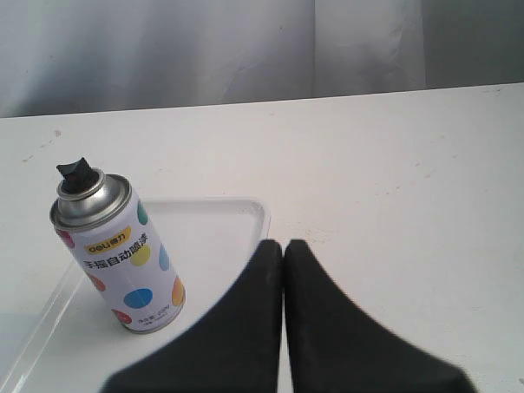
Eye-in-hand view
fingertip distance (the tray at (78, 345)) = 12.8 inches
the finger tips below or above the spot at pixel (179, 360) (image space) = Above
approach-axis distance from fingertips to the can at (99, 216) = 6.6 inches
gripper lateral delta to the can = Left by 4.8 inches
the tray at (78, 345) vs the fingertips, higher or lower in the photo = Lower
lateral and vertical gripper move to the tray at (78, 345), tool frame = Left by 6.7 inches and down by 7.6 inches
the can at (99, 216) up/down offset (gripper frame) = Down by 2.2 inches
